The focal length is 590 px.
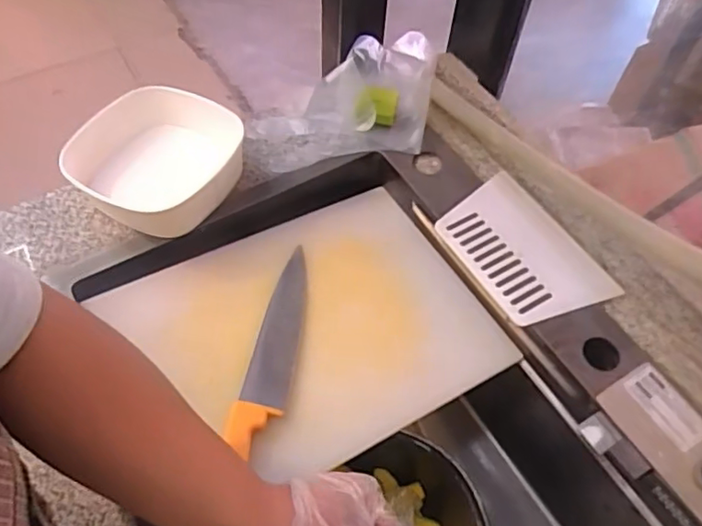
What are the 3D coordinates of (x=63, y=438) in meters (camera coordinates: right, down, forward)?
(-0.175, 0.107, 0.362)

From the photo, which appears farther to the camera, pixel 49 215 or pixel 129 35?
pixel 129 35

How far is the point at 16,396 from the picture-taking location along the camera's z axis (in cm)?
35.6

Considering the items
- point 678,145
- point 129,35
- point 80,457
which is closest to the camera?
point 80,457

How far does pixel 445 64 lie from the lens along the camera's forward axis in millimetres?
756

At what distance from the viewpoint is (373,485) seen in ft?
1.365

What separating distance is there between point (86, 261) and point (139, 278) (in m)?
0.056

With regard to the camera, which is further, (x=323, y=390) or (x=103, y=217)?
(x=103, y=217)

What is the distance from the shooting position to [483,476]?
765 mm

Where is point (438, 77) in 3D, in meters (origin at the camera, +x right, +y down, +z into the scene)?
(0.112, -0.237, 0.760)

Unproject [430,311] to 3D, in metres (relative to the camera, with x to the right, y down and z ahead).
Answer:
(0.090, 0.055, 0.676)

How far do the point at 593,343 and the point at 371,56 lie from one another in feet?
1.404

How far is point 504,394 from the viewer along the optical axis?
0.745 metres

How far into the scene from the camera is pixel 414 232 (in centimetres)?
74.6

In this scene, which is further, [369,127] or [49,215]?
[369,127]

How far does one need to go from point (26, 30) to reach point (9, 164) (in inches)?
17.17

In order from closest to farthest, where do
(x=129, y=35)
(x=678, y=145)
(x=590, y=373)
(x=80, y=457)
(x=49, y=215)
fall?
(x=80, y=457) < (x=590, y=373) < (x=49, y=215) < (x=678, y=145) < (x=129, y=35)

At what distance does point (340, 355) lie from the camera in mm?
615

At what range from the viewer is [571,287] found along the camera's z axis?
61.8 centimetres

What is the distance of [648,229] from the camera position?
1.657 feet

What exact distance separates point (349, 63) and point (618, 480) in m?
0.540

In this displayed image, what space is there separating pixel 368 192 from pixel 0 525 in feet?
1.866

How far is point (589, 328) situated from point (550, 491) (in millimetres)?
242
